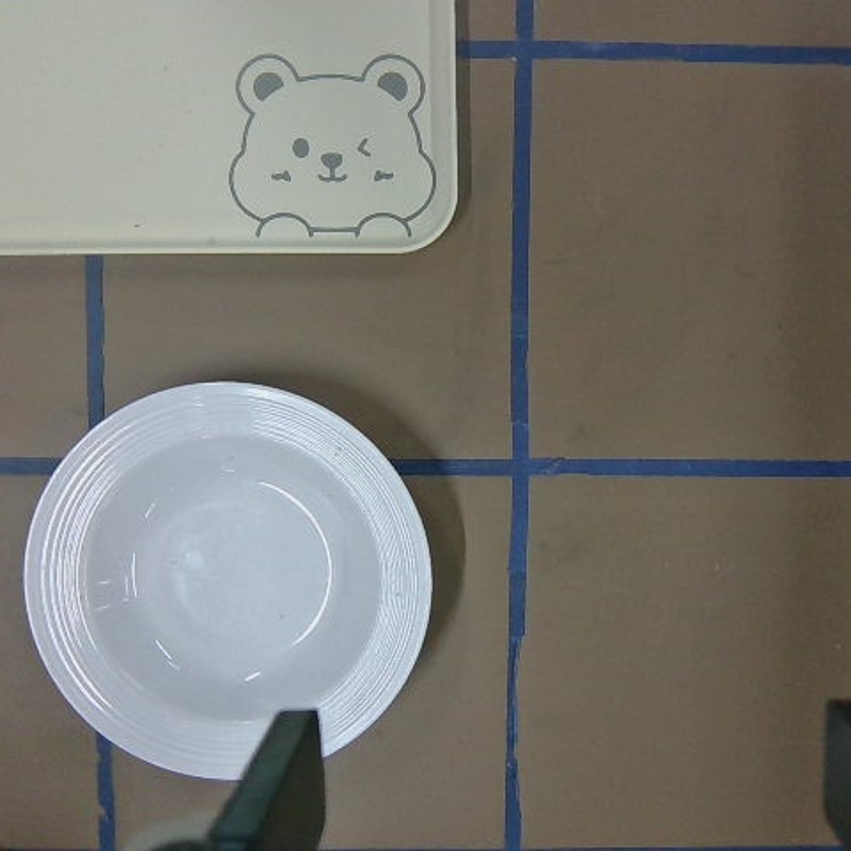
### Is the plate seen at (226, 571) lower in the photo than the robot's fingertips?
no

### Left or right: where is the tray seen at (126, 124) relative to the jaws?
left

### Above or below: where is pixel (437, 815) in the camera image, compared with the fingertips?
below

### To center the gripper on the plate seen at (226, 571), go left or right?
left

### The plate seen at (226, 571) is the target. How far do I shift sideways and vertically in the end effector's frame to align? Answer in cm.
left 17.7 centimeters and down 6.3 centimeters

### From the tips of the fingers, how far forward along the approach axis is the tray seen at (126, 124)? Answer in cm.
about 32.6 centimeters

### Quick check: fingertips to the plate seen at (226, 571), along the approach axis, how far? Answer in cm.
about 31.5 centimeters

